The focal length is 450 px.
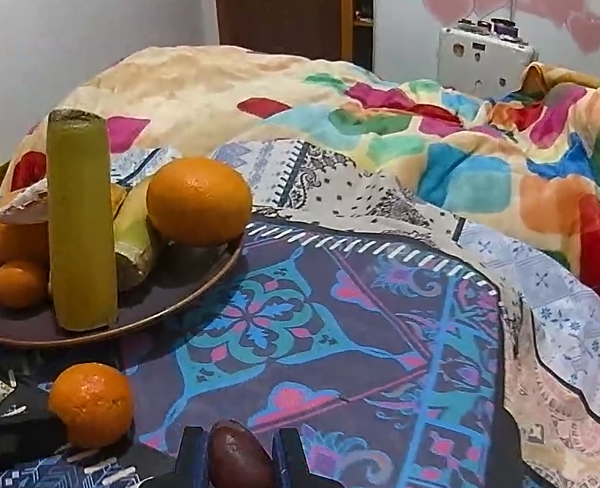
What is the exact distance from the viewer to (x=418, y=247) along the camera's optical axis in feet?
0.96

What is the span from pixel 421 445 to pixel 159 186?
0.19 metres

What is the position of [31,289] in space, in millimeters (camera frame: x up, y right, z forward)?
(-21, -153, 226)

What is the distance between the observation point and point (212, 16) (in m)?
2.62

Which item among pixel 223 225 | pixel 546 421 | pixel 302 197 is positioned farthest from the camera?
pixel 302 197

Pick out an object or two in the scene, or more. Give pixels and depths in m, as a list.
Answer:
- loose orange [90, 402]: 0.153 m
- dark reddish-brown fruit [237, 464]: 0.100 m
- plate [176, 307]: 0.213 m

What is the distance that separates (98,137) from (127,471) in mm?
157

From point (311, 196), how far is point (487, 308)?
0.24 meters

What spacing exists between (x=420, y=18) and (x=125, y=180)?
1750 millimetres

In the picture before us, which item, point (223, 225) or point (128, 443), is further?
point (223, 225)

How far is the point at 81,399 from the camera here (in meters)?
0.15

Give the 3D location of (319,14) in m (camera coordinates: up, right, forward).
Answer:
(1.370, 0.156, 2.446)

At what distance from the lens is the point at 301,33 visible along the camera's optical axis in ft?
8.32

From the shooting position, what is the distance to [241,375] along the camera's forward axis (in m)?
0.20

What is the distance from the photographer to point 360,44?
1986 millimetres

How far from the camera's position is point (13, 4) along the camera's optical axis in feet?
4.08

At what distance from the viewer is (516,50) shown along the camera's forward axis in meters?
1.41

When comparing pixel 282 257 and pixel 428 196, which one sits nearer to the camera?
pixel 282 257
